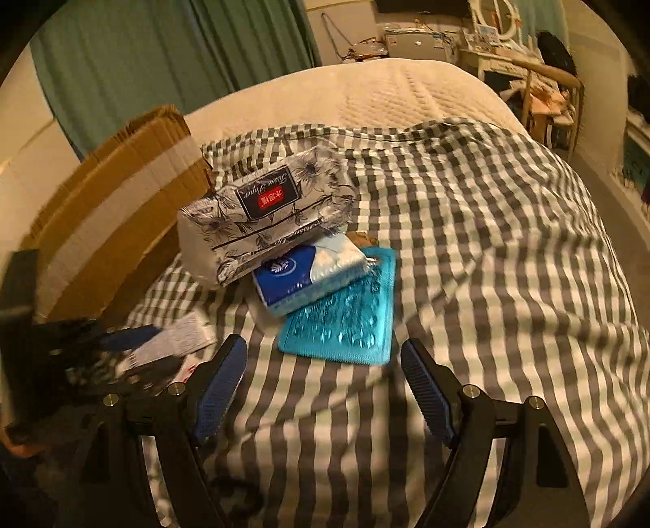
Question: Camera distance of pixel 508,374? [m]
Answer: 0.106 m

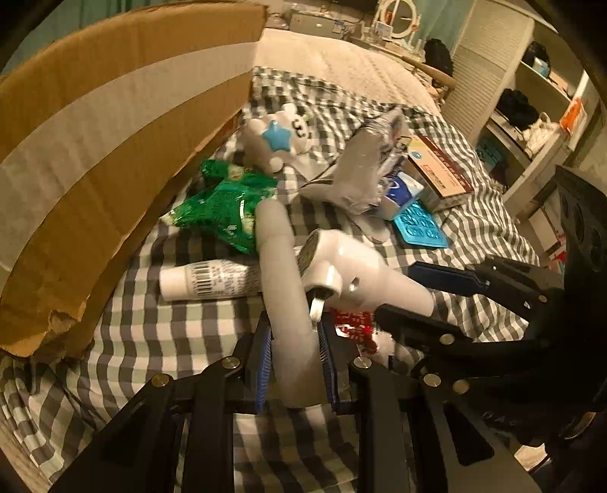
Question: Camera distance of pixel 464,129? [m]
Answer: 1.577 m

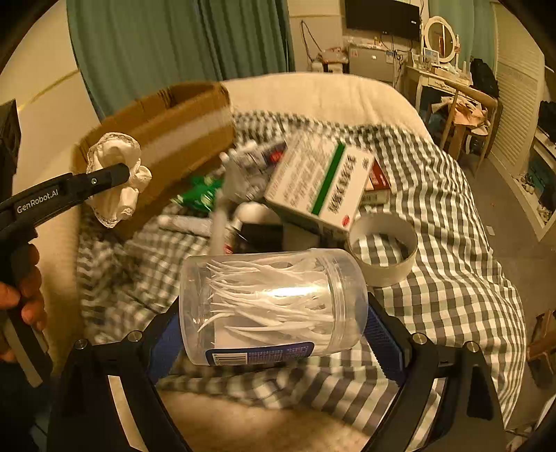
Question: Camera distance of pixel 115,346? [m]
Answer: 0.057 m

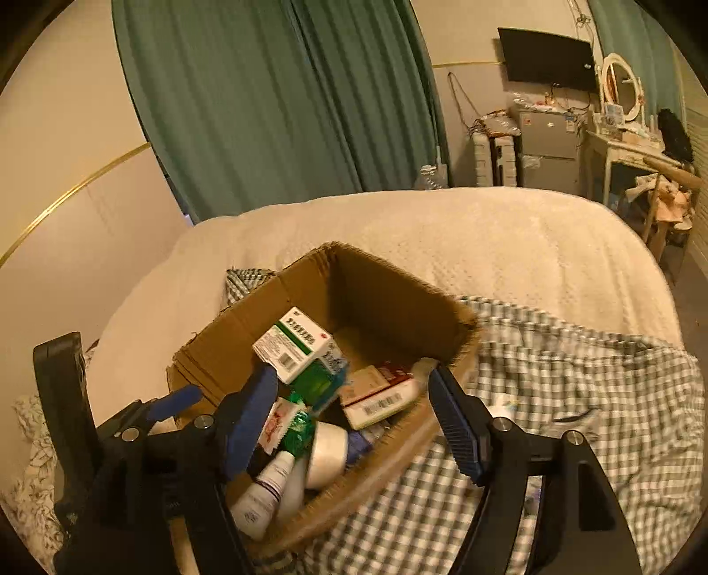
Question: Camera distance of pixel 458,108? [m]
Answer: 1.554 m

